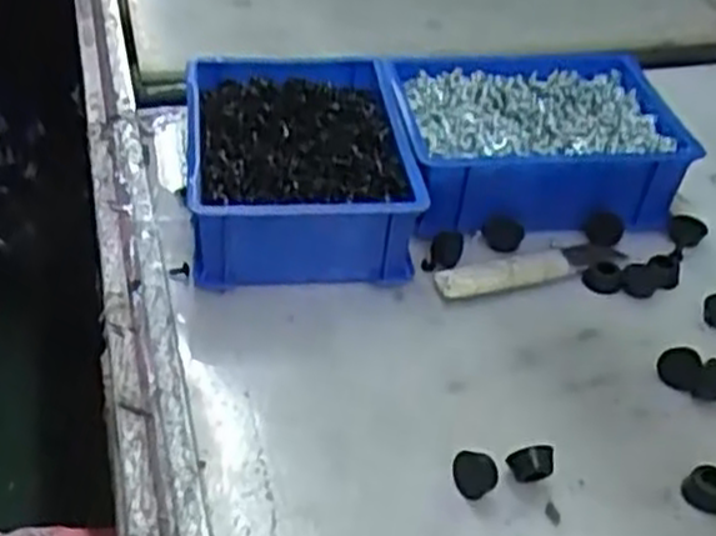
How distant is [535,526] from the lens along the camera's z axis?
464 mm

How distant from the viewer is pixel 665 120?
664mm

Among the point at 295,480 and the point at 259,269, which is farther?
the point at 259,269

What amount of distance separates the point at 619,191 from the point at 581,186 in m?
0.033

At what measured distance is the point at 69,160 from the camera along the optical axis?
1181 mm

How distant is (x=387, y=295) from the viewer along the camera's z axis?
58.5 cm

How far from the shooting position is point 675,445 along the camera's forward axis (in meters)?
0.510

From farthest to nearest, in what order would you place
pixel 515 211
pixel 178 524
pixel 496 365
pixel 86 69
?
pixel 86 69, pixel 515 211, pixel 496 365, pixel 178 524

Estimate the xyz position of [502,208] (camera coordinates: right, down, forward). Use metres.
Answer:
(0.098, -0.040, 0.634)

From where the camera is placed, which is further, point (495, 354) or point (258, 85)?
point (258, 85)

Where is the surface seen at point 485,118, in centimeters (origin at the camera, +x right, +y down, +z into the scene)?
(8.8, -10.4, 65.6)

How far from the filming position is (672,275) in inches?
24.53

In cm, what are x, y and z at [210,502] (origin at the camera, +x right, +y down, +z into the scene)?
(-7.4, 11.8, 45.4)

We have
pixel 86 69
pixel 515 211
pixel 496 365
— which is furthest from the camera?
pixel 86 69

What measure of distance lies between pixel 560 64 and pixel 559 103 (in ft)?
0.108

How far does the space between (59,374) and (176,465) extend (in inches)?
36.49

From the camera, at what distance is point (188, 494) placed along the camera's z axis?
0.455m

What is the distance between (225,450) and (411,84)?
311 mm

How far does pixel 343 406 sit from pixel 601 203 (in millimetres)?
242

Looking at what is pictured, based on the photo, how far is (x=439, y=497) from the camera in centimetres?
47.2

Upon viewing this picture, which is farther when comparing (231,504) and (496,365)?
(496,365)

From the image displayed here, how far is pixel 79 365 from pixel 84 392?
1.70 inches

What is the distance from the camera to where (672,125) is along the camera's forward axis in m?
0.659
